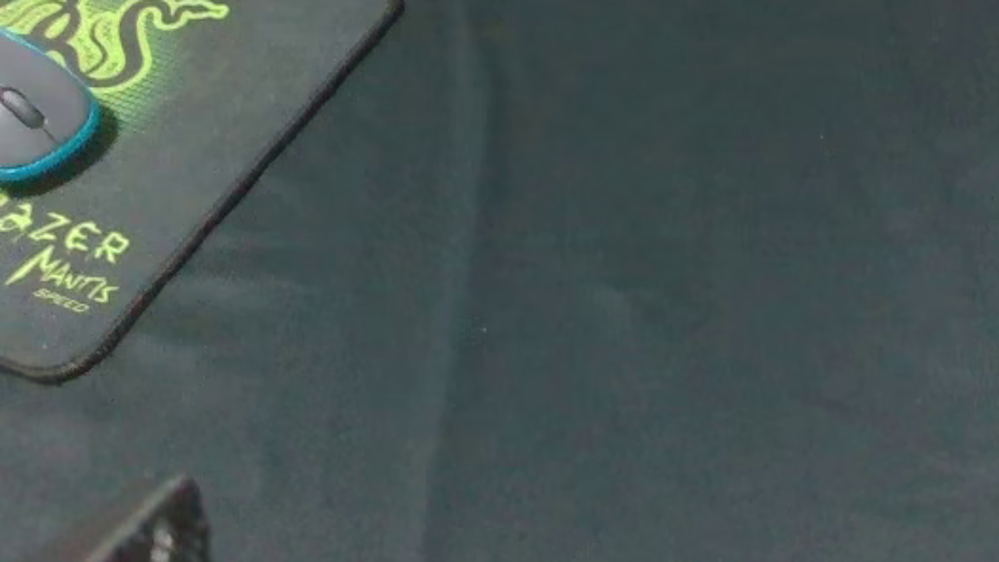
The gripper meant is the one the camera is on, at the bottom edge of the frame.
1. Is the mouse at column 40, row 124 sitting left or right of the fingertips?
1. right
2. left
2
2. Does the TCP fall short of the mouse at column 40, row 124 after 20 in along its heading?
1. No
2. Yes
1
